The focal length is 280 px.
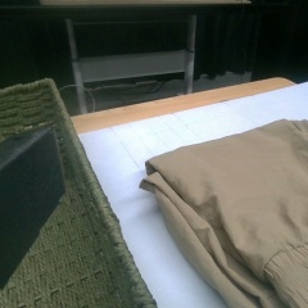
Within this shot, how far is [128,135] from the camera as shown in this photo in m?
0.47

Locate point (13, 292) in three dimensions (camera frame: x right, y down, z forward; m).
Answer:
(-0.118, 0.117, 0.249)

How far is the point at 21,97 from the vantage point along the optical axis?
1.097 feet

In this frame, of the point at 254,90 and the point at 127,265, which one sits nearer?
the point at 127,265

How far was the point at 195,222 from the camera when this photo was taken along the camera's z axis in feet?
0.93

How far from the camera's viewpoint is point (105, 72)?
1.74 metres

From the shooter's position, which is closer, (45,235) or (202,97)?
(45,235)

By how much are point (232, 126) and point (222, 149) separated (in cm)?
10.9

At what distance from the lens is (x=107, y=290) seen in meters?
0.24

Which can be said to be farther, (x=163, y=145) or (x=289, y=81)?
(x=289, y=81)

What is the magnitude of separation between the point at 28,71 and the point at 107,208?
1.60 metres

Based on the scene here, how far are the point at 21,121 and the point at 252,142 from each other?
316 mm

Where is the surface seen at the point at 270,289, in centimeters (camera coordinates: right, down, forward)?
(10.5, 12.2, 23.9)

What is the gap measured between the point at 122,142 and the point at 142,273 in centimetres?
22.5

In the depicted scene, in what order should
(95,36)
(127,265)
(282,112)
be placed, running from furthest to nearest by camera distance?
1. (95,36)
2. (282,112)
3. (127,265)

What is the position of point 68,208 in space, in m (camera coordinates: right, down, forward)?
(-0.092, 0.060, 0.316)

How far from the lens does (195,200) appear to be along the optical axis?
30.7cm

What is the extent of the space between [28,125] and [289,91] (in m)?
0.55

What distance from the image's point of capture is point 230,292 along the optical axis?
0.23 metres

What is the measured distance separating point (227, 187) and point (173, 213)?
0.08 m

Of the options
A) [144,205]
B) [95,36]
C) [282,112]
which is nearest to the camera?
[144,205]

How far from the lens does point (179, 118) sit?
51.1cm

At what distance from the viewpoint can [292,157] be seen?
39.3 cm
